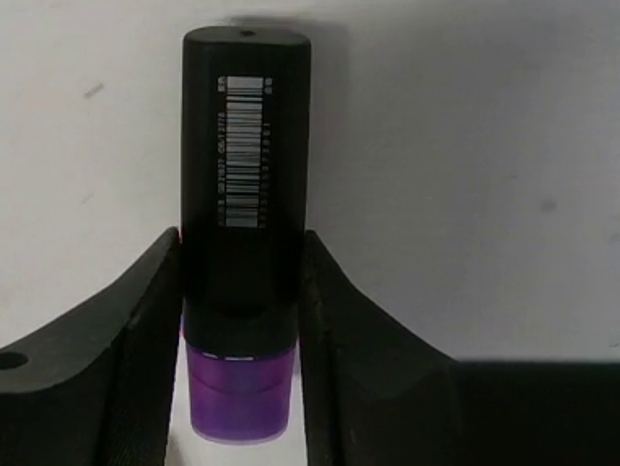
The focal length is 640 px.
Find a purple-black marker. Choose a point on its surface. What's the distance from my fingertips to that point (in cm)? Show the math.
Where the fingertips would meet: pixel (243, 245), depth ≈ 14.9 cm
Purple-black marker: pixel (246, 75), depth ≈ 11.9 cm
Forward = object depth - fingertip depth = 11.9 - 14.9 = -3.0 cm
Right of the fingertips ≈ 0.2 cm
Down from the fingertips ≈ -3.5 cm
Distance = √(forward² + right² + down²) = √((-3.0)² + 0.2² + (-3.5)²) = 4.6 cm
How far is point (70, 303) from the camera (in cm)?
19.5
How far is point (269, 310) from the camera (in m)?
0.138
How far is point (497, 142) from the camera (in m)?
0.135
